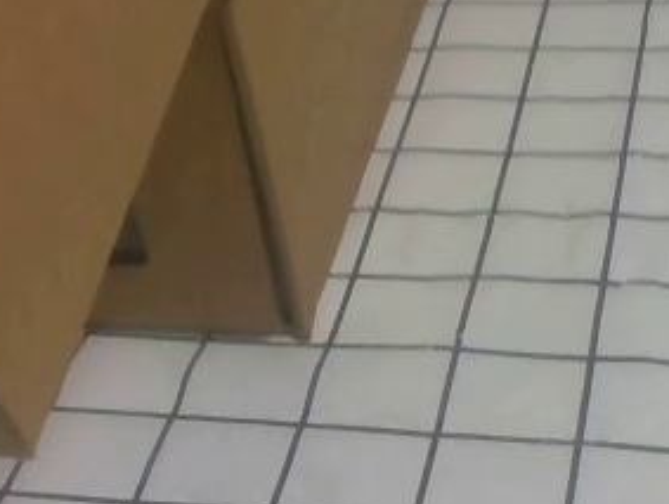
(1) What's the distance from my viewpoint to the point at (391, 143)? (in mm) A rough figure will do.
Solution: 610
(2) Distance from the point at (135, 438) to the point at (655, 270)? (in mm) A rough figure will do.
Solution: 197
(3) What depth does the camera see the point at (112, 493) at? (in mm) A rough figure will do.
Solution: 478
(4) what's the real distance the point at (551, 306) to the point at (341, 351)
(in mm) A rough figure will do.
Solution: 78
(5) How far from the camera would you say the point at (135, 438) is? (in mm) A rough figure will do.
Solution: 496
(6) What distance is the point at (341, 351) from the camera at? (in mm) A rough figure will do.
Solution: 513
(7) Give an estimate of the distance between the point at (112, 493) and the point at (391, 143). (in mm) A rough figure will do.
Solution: 208
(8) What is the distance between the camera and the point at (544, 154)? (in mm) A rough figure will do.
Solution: 586
